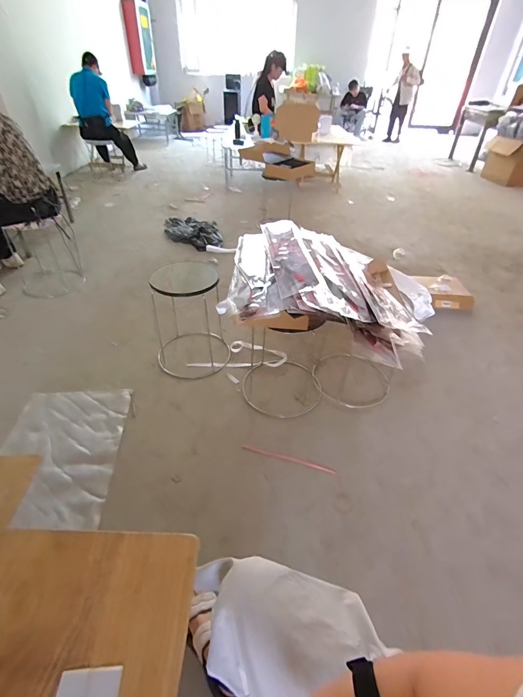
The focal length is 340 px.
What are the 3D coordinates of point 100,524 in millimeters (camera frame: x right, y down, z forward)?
(-520, 570, 1109)

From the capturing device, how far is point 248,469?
1241 millimetres

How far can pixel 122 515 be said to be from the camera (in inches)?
44.65

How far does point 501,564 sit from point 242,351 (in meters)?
1.277

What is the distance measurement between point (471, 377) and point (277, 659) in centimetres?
163.9

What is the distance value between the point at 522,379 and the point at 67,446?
1968 millimetres

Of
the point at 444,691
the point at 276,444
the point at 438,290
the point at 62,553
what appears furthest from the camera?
the point at 438,290

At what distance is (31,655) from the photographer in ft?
1.462

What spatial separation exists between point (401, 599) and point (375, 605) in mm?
72

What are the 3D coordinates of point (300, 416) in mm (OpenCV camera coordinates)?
(161, 285, 1430)

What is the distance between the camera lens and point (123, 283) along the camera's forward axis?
2.382 meters

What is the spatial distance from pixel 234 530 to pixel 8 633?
2.497 feet

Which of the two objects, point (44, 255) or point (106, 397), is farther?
point (44, 255)

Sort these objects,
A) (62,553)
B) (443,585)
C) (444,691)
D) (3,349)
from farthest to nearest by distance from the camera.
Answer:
(3,349)
(443,585)
(62,553)
(444,691)

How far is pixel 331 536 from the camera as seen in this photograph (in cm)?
106.2

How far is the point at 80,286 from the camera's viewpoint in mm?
2244

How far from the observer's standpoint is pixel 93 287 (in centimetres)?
230.5

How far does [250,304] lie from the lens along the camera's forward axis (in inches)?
42.61

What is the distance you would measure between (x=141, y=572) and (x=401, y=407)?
1251 mm

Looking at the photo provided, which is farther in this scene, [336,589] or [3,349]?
[3,349]

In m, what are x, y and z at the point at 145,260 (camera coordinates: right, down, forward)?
(-0.825, -0.627, 2.438)

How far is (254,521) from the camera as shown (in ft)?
3.733
